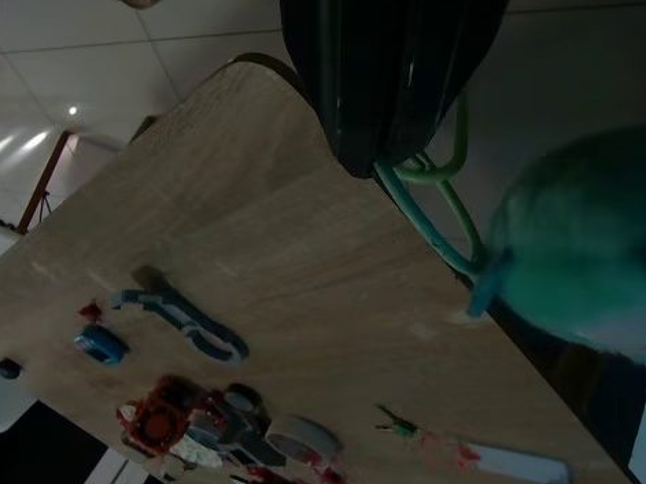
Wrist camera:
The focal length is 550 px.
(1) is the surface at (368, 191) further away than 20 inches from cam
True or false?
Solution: False.
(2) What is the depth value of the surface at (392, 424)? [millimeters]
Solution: 558 millimeters from the camera.
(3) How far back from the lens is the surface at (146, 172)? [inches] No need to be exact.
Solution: Maybe 15 inches.
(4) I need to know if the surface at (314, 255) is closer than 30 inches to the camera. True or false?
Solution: True.
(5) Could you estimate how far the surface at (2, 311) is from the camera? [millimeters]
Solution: Maybe 800 millimeters.
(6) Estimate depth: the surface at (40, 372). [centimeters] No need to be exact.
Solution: Depth: 98 centimeters.
